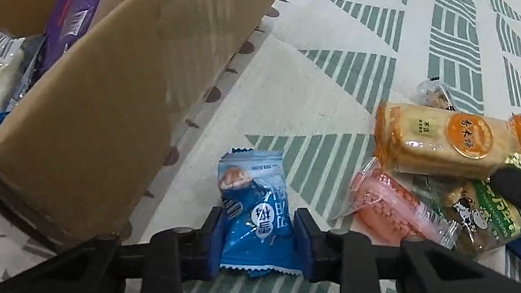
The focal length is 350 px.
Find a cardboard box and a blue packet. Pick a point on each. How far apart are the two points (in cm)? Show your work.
Cardboard box: at (74, 157), depth ≈ 9.1 cm
Blue packet: at (259, 241), depth ≈ 13.2 cm
Gap in the image plane ≈ 6.5 cm
Depth gap = 13.2 − 9.1 = 4.1 cm
Straight-line distance = √(gap in the image plane² + depth gap²) = √(6.5² + 4.1²) = 7.7 cm
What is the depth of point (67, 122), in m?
0.084
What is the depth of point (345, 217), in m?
0.168
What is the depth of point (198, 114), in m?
0.191
